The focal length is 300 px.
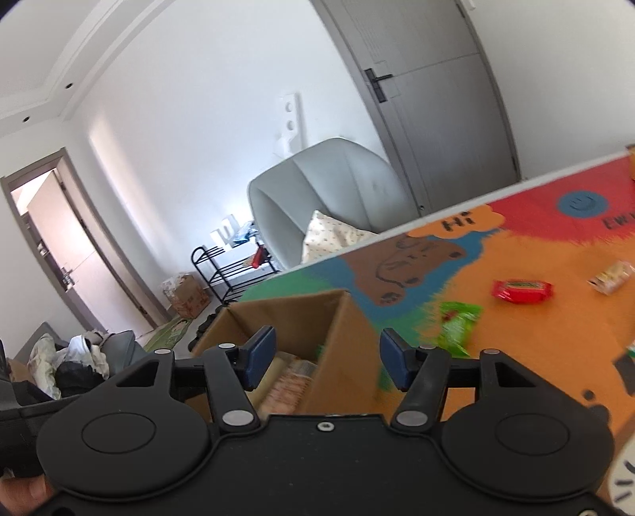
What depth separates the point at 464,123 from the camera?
5.256 feet

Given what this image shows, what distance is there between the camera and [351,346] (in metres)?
0.225

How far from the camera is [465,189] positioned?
71.97 inches

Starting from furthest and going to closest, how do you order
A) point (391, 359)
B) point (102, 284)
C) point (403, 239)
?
1. point (102, 284)
2. point (403, 239)
3. point (391, 359)

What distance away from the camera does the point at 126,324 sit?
2565 mm

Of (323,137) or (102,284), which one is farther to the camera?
(102,284)

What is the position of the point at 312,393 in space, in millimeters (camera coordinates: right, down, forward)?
(-9, 83, 174)

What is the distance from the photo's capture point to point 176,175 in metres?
2.026

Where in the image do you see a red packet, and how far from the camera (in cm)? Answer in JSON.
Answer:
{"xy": [522, 291], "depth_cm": 25.4}

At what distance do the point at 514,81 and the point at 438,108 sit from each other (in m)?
0.541

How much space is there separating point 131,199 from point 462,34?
2854mm

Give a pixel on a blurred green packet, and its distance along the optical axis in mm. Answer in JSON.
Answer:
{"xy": [457, 326], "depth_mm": 251}

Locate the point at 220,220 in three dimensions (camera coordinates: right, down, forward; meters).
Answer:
(-0.820, -0.323, 2.183)

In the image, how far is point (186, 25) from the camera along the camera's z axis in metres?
1.395

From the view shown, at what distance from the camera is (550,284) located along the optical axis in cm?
24.4

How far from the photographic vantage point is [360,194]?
0.943 m

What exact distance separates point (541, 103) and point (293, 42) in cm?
146.4

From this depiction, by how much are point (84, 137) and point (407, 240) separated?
2957 mm

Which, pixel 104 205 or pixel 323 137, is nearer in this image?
pixel 323 137
